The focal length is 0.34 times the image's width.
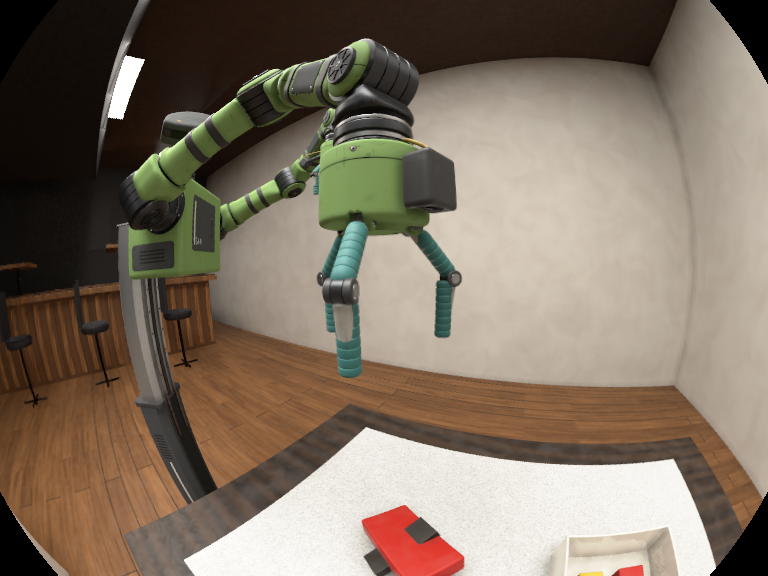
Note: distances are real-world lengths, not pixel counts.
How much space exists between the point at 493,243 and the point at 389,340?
1.579 metres

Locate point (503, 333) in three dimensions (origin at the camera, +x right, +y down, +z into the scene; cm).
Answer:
(117.5, 44.7, 236.8)

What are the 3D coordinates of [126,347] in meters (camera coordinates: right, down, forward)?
(-3.531, 0.816, 2.282)

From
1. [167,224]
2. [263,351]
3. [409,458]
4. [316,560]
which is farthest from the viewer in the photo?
[263,351]

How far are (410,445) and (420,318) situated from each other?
2218 mm

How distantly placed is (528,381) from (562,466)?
2186 millimetres

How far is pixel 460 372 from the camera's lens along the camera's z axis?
2620 millimetres

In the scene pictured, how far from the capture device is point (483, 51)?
73.10 inches

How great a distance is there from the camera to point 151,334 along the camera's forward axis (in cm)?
49.8

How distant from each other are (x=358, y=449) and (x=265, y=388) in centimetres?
217.2

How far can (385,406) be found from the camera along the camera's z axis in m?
2.095

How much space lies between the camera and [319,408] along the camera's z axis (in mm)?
2042

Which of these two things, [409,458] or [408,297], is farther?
[408,297]

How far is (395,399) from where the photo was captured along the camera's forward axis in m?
2.213

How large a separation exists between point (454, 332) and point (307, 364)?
5.861 ft

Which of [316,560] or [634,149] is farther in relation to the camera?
[634,149]

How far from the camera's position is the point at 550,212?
2.027 m

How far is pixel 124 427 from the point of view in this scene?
3.840 ft

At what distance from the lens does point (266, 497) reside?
1.286 feet

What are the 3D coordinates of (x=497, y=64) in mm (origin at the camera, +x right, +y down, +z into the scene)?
(1269, -2499, 1975)

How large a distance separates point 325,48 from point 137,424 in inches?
157.01

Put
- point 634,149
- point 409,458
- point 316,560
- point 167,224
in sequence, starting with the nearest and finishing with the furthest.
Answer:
point 316,560
point 167,224
point 409,458
point 634,149
